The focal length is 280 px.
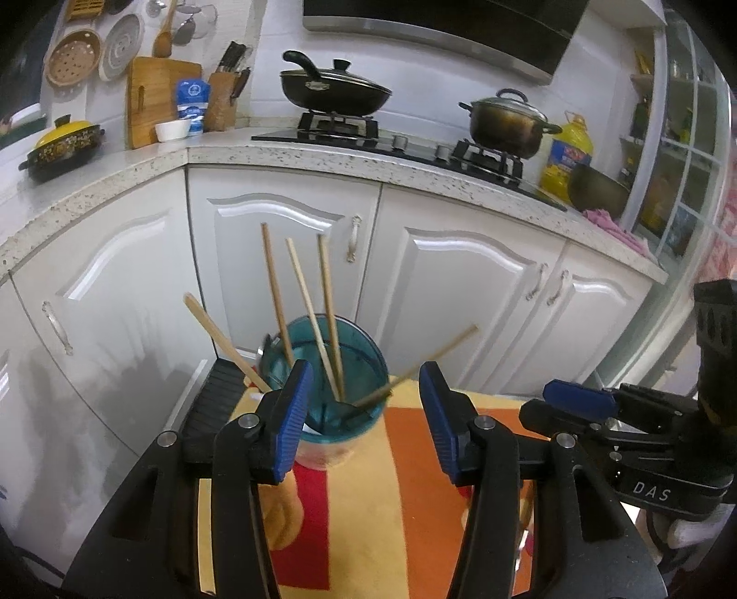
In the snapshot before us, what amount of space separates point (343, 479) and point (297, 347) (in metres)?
0.163

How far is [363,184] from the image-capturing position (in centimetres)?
51.4

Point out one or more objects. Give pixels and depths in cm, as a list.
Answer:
- black pan (336,92): 54.8 cm
- pot (505,122): 57.0 cm

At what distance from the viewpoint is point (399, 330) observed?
0.732 metres

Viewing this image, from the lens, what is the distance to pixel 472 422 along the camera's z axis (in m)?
0.079

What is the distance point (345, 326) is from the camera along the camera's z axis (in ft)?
0.934

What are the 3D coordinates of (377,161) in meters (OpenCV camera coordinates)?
(0.024, -0.250, 0.465)

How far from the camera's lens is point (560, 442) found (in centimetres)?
6.5

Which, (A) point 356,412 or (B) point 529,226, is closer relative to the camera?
(A) point 356,412

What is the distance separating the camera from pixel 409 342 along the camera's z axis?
75.4 centimetres

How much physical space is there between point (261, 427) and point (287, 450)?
0.037 feet

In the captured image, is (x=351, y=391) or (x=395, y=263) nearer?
(x=351, y=391)

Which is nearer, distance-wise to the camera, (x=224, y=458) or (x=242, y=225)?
(x=224, y=458)

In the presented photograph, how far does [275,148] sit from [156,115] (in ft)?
1.631

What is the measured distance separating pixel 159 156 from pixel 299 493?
594 millimetres

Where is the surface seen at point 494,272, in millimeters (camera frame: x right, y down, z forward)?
(297, -68, 598)

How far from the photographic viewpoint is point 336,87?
1.743ft

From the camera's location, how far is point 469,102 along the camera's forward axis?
81.1 centimetres
